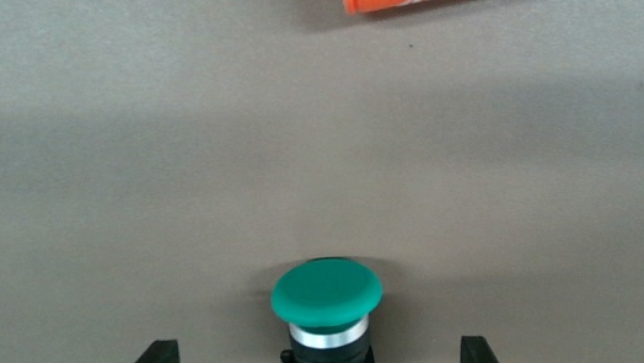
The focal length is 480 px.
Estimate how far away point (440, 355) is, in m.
0.20
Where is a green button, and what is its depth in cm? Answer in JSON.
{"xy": [328, 292], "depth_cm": 16.6}
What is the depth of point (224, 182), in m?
0.18
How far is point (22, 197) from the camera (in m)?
0.17
